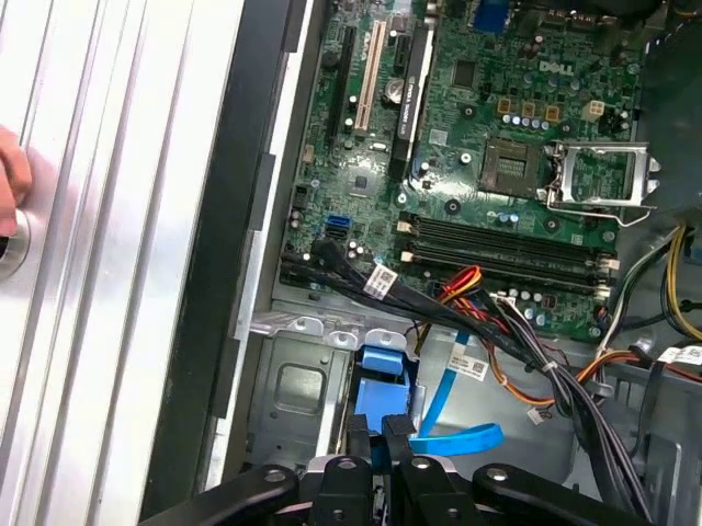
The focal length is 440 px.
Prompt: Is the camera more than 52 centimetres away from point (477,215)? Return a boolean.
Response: false

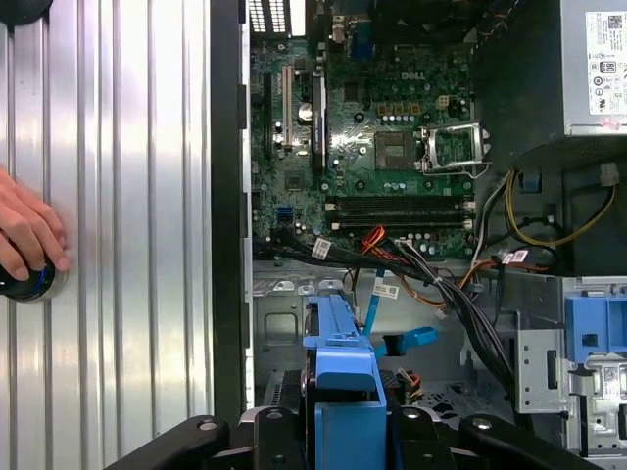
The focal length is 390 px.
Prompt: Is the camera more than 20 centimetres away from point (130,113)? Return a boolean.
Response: true

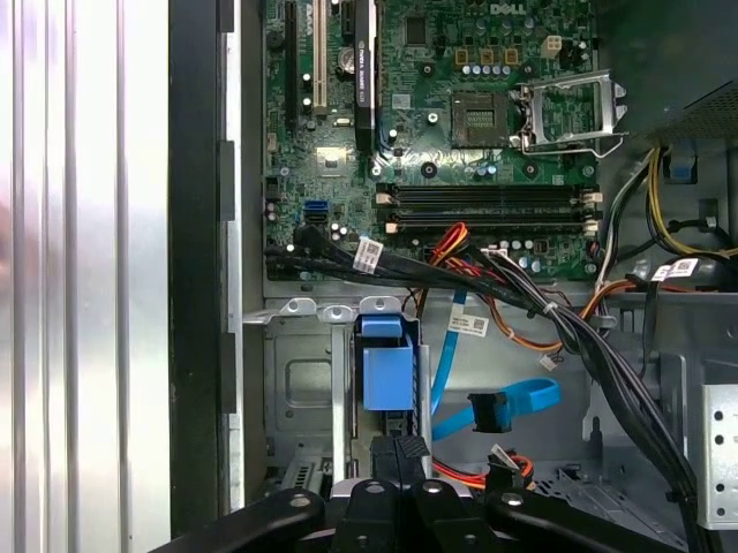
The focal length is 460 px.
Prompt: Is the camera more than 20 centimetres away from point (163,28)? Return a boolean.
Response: true

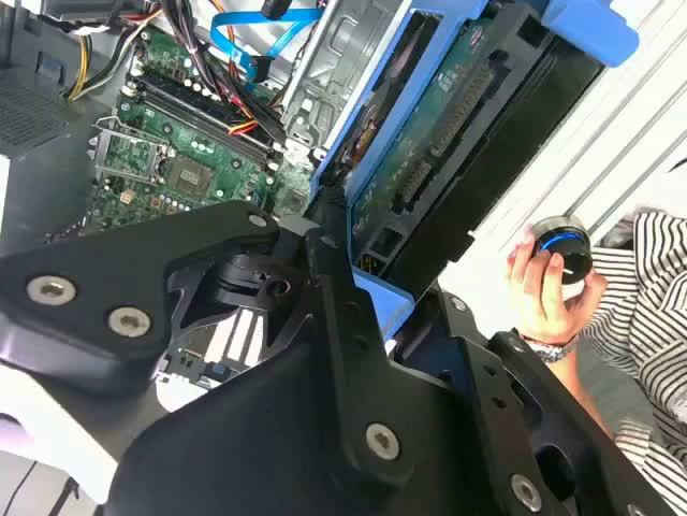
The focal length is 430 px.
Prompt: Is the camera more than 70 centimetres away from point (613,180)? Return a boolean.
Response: false

